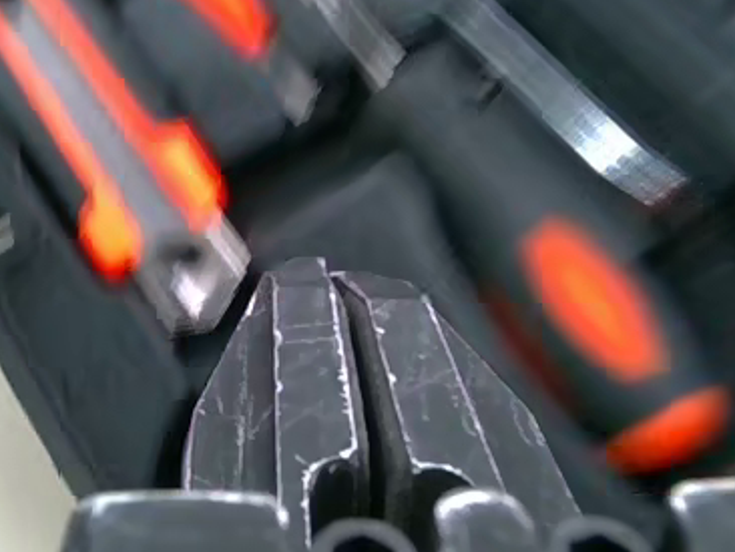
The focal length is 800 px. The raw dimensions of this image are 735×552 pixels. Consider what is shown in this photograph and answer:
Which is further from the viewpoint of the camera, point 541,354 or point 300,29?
point 300,29

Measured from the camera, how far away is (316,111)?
17.8 centimetres

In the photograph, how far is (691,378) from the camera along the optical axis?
15.1 cm

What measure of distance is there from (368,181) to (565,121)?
45 mm

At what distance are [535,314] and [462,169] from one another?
0.033 metres

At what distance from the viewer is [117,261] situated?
15.2 cm

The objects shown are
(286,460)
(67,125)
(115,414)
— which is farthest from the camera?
(67,125)

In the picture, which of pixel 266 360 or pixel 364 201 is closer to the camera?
pixel 266 360

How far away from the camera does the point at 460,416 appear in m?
0.069

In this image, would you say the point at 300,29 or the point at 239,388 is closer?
the point at 239,388

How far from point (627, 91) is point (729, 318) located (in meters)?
0.051

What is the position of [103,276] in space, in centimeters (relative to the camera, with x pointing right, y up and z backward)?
(-5.2, 0.0, -15.3)

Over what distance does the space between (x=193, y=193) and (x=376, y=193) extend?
3.7 cm

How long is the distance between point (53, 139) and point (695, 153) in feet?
0.436

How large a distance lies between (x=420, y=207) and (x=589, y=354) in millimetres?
43

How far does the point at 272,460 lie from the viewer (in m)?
0.063

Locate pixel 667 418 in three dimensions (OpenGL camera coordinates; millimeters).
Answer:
(51, -25, -145)

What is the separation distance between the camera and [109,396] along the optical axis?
0.467 ft

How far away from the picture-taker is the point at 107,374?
0.144m

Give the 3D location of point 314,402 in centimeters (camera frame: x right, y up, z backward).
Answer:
(-0.5, -1.1, -6.7)

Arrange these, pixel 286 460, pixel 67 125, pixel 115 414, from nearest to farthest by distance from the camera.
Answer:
pixel 286 460, pixel 115 414, pixel 67 125

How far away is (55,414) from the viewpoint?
13.9 centimetres

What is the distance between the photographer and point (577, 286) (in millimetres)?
152
